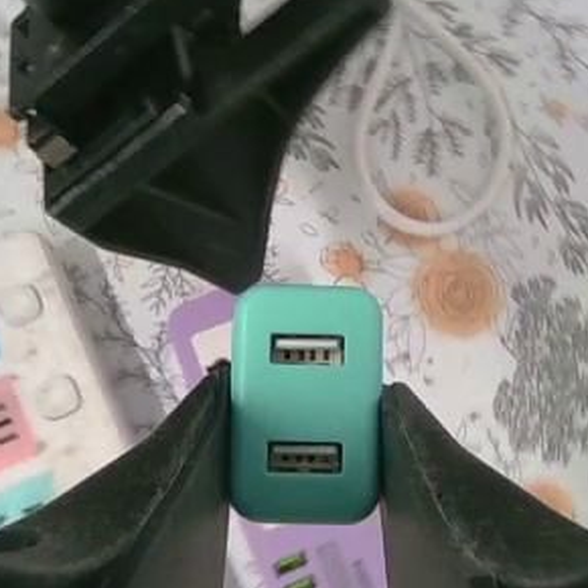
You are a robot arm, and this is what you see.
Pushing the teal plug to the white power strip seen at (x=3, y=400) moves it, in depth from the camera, farther
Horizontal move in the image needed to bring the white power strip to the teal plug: right.
